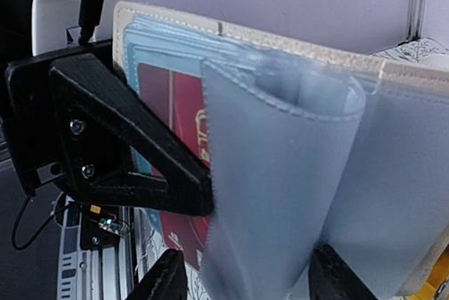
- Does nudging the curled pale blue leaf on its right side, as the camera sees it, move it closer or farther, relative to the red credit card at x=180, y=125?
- closer
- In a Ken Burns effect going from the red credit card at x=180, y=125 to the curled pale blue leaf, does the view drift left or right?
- right
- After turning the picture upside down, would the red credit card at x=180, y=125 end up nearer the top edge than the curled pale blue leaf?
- no
